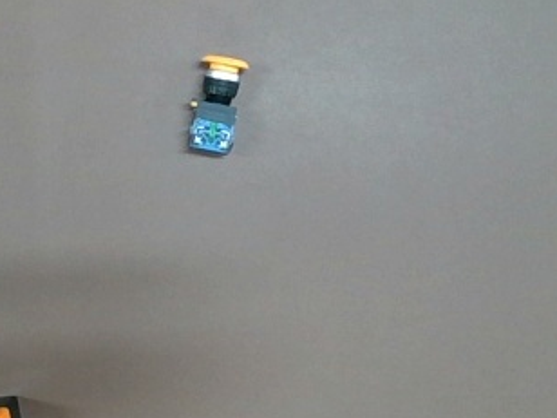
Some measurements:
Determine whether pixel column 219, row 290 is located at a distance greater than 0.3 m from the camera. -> Yes
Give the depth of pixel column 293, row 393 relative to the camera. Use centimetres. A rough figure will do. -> 62 cm
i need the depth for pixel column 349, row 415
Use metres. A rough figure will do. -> 0.63 m
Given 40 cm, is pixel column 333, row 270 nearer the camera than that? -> No
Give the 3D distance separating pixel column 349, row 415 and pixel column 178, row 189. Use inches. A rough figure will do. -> 10 in
